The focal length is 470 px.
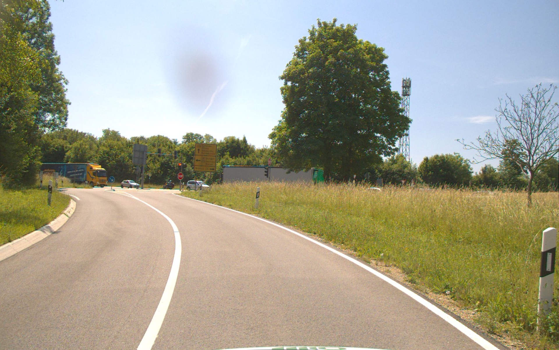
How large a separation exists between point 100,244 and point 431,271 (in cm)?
703

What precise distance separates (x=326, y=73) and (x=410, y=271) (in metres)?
31.8

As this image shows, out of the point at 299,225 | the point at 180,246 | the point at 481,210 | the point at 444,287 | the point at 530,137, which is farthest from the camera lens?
the point at 530,137

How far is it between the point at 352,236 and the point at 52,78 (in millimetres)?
39254

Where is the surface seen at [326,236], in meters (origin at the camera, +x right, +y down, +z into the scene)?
(1.10, 1.59, 12.15)

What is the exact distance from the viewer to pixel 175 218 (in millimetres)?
16140

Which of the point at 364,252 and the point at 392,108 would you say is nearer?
the point at 364,252

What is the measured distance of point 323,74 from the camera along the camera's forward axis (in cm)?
3807

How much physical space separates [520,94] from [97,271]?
52.9 ft

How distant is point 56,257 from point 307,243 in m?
5.12

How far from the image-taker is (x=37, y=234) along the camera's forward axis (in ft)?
36.5

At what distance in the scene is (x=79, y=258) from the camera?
28.7ft

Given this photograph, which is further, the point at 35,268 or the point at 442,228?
the point at 442,228

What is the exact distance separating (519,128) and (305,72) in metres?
23.5

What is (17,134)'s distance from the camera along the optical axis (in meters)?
30.2

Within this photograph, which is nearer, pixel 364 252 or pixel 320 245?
pixel 364 252

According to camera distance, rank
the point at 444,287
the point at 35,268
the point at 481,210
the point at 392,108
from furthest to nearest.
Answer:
the point at 392,108
the point at 481,210
the point at 35,268
the point at 444,287

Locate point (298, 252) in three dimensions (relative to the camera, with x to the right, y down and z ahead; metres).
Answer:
(0.28, 1.51, 9.28)

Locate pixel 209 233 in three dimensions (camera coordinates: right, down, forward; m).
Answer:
(-1.95, 1.51, 12.24)

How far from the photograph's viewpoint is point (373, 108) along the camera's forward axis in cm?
4488

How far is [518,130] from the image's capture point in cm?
1851

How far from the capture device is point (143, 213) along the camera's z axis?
58.8 ft

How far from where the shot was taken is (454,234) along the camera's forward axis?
11543mm
